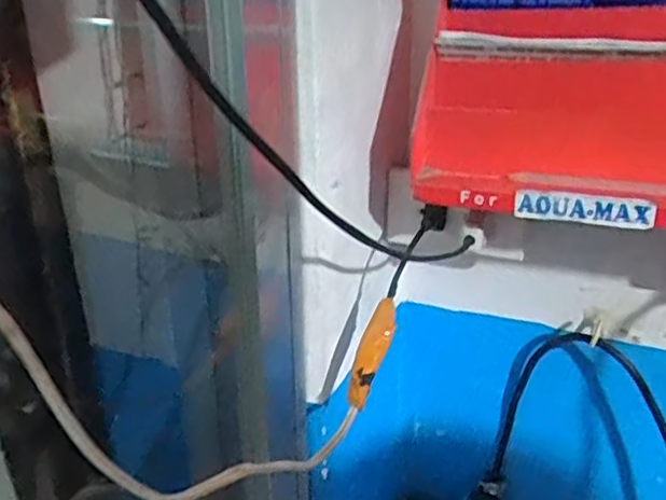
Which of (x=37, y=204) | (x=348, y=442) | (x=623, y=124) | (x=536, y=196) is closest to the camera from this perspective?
(x=536, y=196)

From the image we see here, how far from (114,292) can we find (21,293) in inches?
4.28

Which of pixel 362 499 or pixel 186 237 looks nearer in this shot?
pixel 186 237

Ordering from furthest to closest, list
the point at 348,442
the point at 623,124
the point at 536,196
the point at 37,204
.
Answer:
the point at 348,442
the point at 37,204
the point at 623,124
the point at 536,196

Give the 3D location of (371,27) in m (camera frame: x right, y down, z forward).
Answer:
(0.028, -0.165, 0.511)

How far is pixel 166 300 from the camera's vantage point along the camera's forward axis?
54.4 cm

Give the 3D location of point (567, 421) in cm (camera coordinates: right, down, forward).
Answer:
(23.2, 17.0, 68.3)

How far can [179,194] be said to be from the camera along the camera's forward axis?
49.0 centimetres

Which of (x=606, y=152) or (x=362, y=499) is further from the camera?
(x=362, y=499)

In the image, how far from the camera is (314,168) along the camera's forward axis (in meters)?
0.473

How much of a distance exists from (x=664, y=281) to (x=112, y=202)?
455mm

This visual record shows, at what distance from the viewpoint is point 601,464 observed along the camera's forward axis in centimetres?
69.3

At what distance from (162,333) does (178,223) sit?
110 millimetres

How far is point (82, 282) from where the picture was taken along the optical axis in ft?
1.987

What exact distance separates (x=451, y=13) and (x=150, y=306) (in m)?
0.328

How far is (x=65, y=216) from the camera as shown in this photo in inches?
23.12

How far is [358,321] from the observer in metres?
0.586

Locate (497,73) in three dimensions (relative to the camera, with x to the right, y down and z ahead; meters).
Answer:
(0.120, -0.129, 0.506)

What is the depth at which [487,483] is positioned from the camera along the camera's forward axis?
0.725 metres

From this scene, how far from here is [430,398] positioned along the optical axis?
73.6cm

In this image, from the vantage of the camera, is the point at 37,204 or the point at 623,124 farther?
the point at 37,204

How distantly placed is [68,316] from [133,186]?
18.1cm

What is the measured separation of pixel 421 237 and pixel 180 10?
10.70 inches
